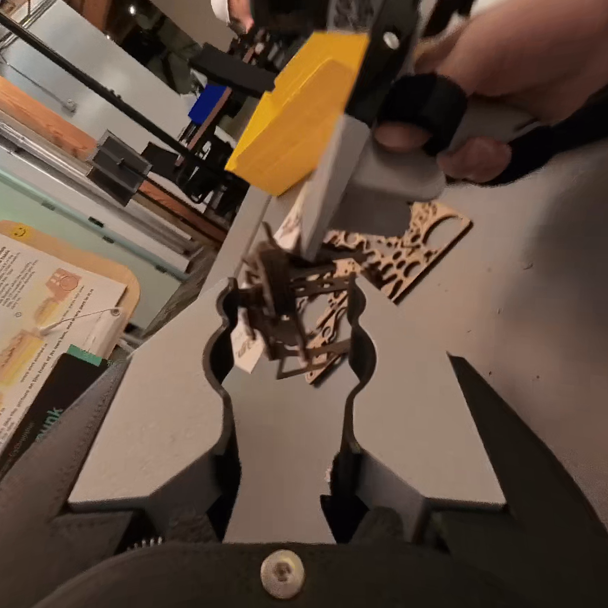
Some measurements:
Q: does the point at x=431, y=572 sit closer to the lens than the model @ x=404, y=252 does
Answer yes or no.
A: yes
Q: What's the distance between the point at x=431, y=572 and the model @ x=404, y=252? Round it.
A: 28 cm
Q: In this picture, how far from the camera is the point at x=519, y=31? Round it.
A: 17 cm
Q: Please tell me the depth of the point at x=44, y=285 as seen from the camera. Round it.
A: 50 cm
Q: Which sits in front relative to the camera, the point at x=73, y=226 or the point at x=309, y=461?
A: the point at x=309, y=461
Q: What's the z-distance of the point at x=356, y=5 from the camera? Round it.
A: 22 cm
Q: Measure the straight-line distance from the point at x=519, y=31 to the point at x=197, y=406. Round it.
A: 21 cm
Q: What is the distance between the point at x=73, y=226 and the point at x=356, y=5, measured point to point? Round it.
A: 461 cm
